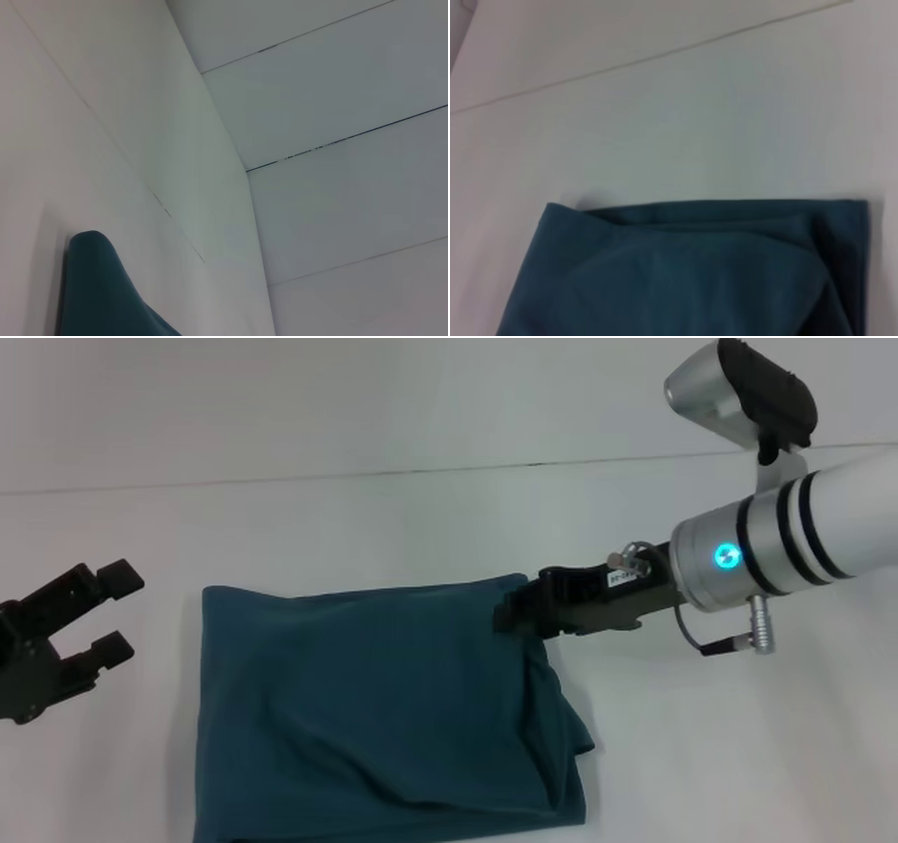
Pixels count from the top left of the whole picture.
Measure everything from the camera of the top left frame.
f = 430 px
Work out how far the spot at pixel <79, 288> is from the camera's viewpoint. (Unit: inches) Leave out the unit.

10.7

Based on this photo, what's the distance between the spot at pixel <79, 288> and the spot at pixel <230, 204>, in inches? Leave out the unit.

26.1

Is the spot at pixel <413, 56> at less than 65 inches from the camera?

Yes

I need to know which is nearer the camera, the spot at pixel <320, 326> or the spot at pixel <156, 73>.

spot at pixel <156, 73>

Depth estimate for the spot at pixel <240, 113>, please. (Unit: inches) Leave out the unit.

45.8

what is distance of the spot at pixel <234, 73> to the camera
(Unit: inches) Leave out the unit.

42.2

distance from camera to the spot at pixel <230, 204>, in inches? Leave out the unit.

36.4

